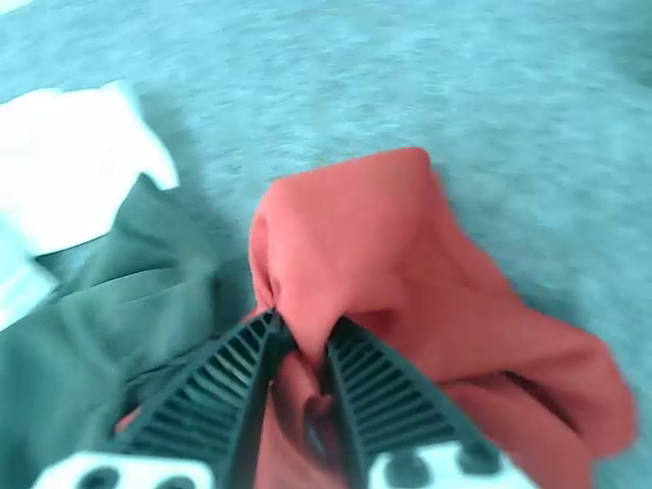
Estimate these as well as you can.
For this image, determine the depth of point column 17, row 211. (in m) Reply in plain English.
From the lens, point column 17, row 211 is about 0.24 m away.
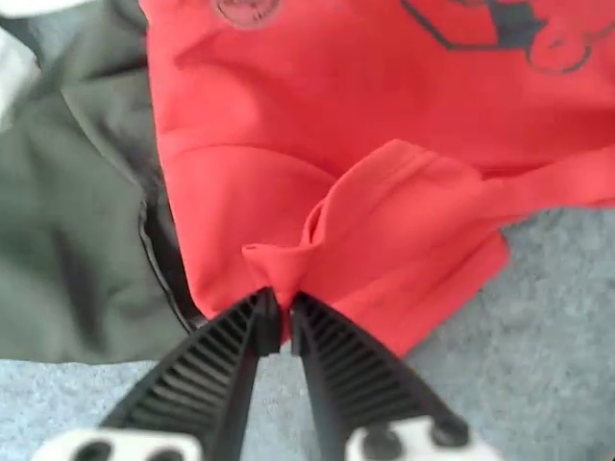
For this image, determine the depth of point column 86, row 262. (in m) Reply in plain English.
From the lens, point column 86, row 262 is about 0.19 m away.
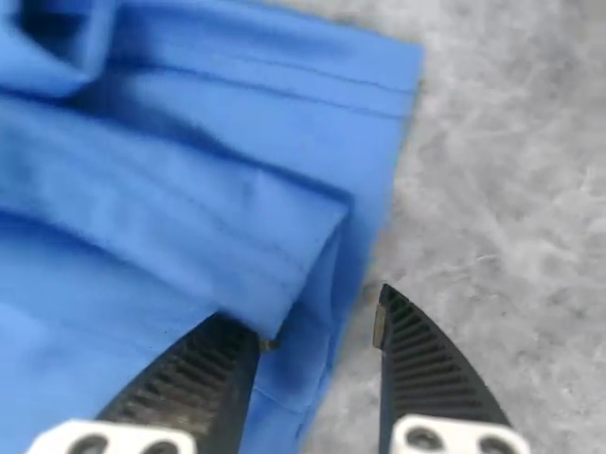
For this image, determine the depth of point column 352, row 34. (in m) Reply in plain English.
From the lens, point column 352, row 34 is about 0.10 m away.
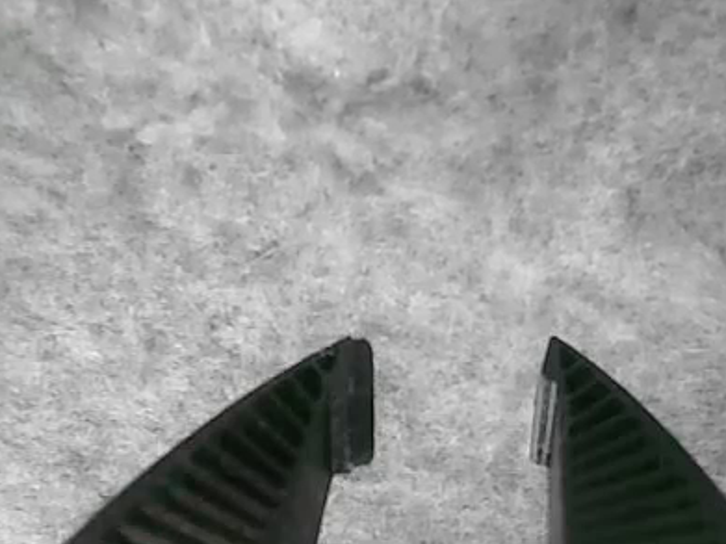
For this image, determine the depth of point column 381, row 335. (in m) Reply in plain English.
From the lens, point column 381, row 335 is about 0.16 m away.
